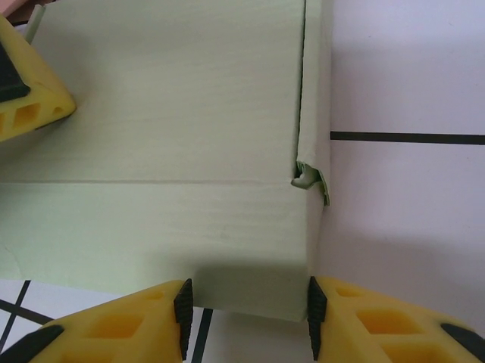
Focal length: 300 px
In the robot's wrist image, does the tool tip move up or down to aim at the paper box at [184, 170]? Answer in JSON. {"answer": "up"}
how much to nudge the hand left or right for the paper box at [184, 170]
Measure in centimeters. Answer in JSON. Count left as positive. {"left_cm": 2.2}
how much further forward from the jaw tips to the paper box at [184, 170]
Measure in centimeters. Answer in JSON. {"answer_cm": 2.4}
